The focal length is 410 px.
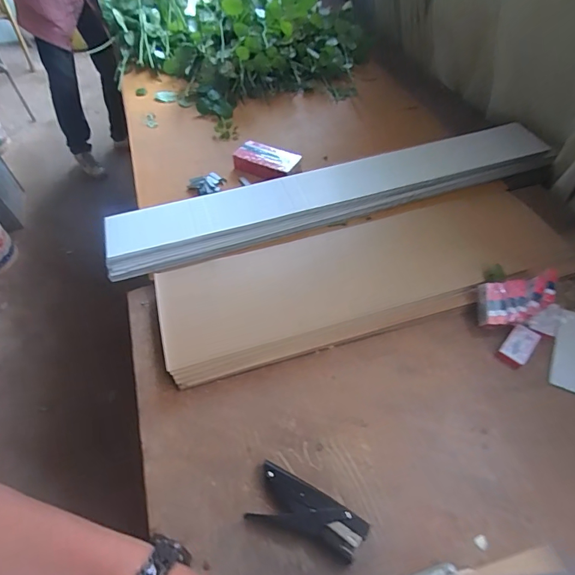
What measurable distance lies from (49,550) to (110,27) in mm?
1554

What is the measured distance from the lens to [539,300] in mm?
664

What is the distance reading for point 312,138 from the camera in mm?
1061

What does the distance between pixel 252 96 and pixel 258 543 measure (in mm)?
1122

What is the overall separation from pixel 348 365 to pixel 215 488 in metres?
0.27

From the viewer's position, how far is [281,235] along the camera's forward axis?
0.83 metres

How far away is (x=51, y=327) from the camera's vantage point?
5.113 ft

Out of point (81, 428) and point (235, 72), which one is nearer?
point (235, 72)

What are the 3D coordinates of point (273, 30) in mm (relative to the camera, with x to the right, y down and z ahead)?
(-41, -728, 1152)

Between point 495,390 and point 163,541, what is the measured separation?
1.682 ft

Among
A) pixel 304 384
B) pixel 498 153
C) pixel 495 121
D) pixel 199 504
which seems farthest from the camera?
pixel 495 121

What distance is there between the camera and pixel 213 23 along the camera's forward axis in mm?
1269

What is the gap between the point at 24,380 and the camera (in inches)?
57.52

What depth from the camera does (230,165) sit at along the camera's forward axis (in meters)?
0.98

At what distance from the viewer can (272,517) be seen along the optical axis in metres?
0.51

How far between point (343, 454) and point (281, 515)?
119mm

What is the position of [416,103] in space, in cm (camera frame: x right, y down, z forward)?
(35.7, -50.8, 112.7)

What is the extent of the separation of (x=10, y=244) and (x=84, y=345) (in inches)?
22.37

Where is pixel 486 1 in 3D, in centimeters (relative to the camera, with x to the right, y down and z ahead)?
(52.3, -75.3, 107.2)

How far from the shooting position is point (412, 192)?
882mm

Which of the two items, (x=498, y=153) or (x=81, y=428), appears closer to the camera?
(x=498, y=153)

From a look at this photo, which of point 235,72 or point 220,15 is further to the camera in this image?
point 220,15

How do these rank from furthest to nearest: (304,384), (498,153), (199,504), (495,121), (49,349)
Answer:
1. (49,349)
2. (495,121)
3. (498,153)
4. (304,384)
5. (199,504)
